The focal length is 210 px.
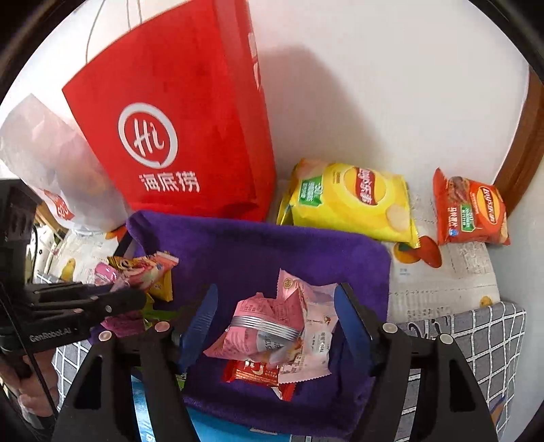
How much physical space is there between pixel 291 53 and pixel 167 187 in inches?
9.19

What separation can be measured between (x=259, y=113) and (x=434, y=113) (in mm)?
257

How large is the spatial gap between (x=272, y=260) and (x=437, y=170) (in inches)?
12.47

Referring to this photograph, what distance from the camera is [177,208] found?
0.269 m

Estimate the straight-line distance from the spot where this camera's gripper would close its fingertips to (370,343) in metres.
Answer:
0.073

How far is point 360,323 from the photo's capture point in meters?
0.076

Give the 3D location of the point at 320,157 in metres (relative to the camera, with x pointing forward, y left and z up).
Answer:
(0.306, -0.069, 0.115)

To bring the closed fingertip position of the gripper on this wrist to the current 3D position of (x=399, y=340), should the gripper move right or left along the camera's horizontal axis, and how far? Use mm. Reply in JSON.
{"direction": "right", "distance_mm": 47}

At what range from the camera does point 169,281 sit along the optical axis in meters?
0.244

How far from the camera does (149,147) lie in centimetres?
19.1

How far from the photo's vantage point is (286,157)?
1.036 feet

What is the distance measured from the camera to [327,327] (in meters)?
0.178

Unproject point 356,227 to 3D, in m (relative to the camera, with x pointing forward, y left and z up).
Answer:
(0.244, -0.099, 0.006)

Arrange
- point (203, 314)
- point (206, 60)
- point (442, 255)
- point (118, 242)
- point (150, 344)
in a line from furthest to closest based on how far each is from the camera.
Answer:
1. point (118, 242)
2. point (442, 255)
3. point (206, 60)
4. point (203, 314)
5. point (150, 344)

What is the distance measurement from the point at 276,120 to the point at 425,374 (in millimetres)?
310

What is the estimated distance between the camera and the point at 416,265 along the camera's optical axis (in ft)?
0.774

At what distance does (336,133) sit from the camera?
0.889ft

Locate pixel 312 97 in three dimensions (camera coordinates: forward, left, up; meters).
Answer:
(0.234, -0.049, 0.179)

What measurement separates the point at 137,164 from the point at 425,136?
41.5cm

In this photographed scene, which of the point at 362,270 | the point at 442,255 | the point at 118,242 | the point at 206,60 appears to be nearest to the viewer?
the point at 206,60

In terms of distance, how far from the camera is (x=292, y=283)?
0.212 m

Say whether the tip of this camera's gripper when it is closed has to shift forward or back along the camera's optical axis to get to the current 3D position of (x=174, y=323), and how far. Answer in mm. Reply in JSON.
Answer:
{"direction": "back", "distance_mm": 54}

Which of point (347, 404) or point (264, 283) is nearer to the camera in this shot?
point (347, 404)

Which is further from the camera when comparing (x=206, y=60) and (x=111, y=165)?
(x=111, y=165)

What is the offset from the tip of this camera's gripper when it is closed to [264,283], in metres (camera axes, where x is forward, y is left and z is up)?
(0.107, 0.014, -0.023)

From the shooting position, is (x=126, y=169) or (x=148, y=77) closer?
(x=148, y=77)

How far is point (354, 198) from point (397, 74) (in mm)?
189
